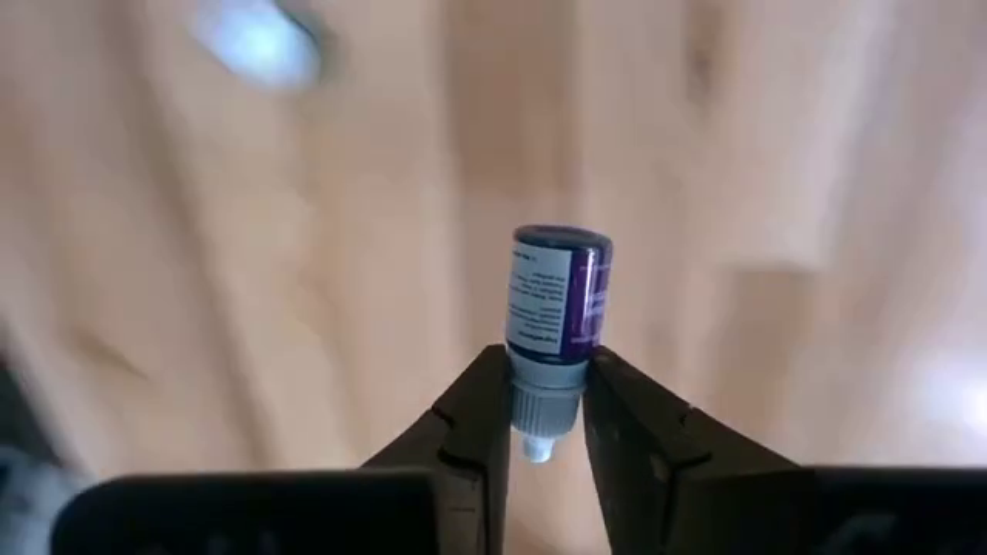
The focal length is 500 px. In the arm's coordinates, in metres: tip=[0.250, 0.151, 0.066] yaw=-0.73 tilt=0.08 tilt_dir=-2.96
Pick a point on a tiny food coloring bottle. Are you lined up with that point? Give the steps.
Tiny food coloring bottle: pixel (557, 296)
Going straight down, the gripper lands at: (550, 364)
Gap right in the image ≈ 0.000 m
Gap up in the image ≈ 0.021 m
Image right, in the arm's axes = (cos(yaw), sin(yaw)) = (cos(-0.73), sin(-0.73)) = (0.745, -0.667)
Image up, in the arm's axes = (-sin(yaw), cos(yaw)) = (0.667, 0.745)
Move = gap right × image right + gap up × image up = 0.000 × (0.745, -0.667) + 0.021 × (0.667, 0.745) = (0.014, 0.016) m
New position = tip + move = (0.250, 0.151) + (0.014, 0.016) = (0.264, 0.167) m
Distance to move = √(0.014² + 0.016²) = 0.021 m
Lined up (within 0.02 m)? 0.021 ≥ 0.02, so no
